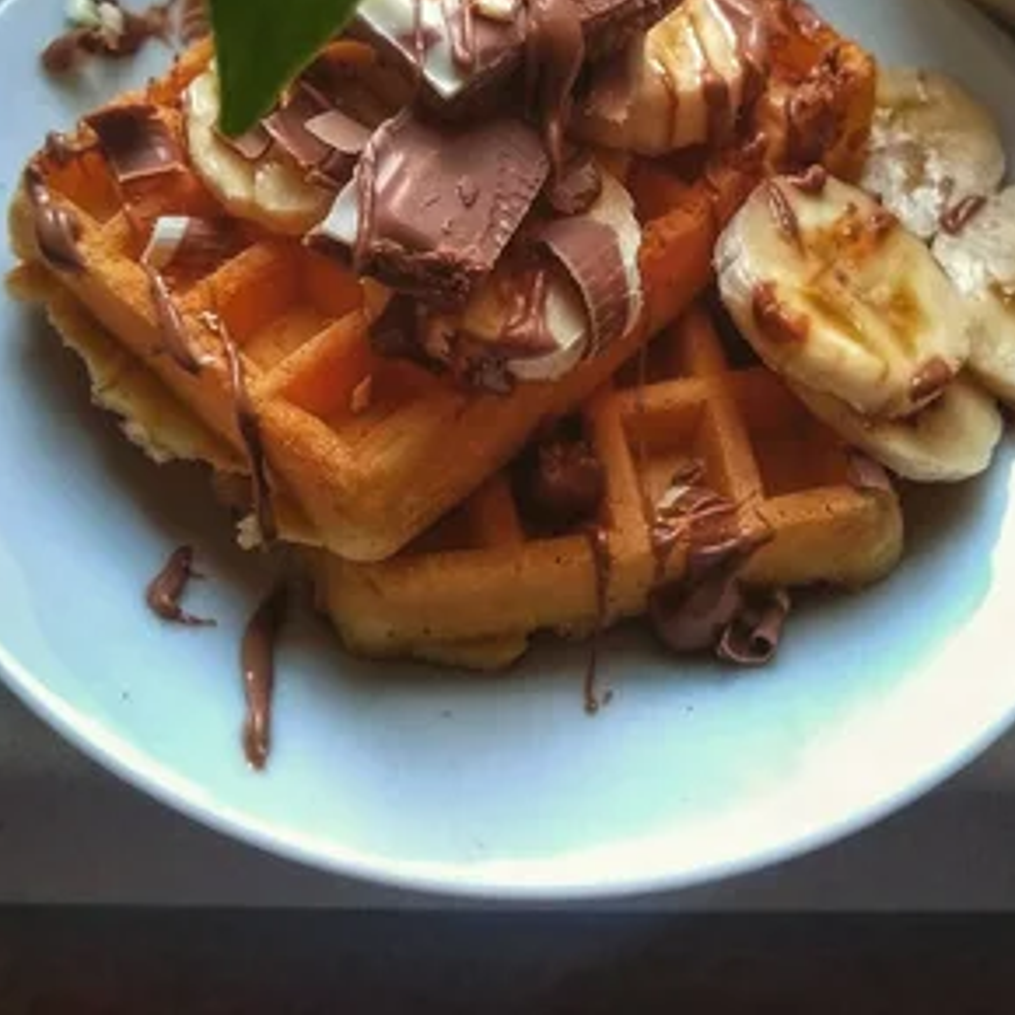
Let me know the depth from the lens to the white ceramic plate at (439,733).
44.8 centimeters.

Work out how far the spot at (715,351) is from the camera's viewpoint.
49.3 centimeters.

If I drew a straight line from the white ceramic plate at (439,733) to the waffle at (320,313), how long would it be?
7.2 centimeters.

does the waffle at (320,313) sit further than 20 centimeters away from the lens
Yes.

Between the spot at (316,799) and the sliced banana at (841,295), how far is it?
11.2 centimeters.

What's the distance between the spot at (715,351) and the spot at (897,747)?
7.7 centimeters.

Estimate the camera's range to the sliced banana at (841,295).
47.4 centimeters.

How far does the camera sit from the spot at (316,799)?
43.5 centimeters.

